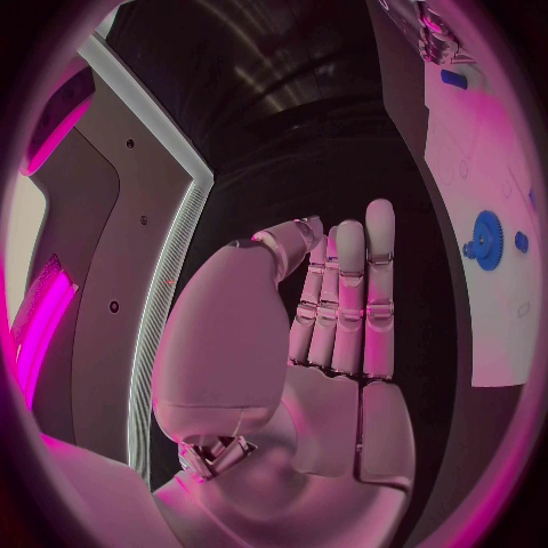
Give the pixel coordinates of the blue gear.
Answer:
(488, 236)

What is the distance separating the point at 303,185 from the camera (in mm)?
1027

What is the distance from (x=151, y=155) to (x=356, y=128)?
6.453 feet

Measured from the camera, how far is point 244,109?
1.20m

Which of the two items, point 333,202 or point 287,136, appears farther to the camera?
point 287,136

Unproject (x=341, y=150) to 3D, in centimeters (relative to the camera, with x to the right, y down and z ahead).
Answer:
(49.3, -75.2, 95.8)

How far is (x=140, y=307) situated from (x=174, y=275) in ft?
1.39

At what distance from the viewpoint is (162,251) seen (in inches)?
51.61

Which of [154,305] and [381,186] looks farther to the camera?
[154,305]

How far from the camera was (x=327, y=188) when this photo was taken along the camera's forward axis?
3.029 feet

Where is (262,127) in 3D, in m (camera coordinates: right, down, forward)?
(-0.146, -1.241, 1.341)

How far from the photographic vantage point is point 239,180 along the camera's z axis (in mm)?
1458

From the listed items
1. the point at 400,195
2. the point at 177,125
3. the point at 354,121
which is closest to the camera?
the point at 400,195

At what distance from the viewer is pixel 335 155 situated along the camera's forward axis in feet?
3.19

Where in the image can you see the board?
(484, 170)

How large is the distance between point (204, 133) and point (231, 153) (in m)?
0.39

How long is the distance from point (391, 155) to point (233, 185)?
4.675 feet

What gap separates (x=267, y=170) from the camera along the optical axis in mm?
1279

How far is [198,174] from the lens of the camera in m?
1.59
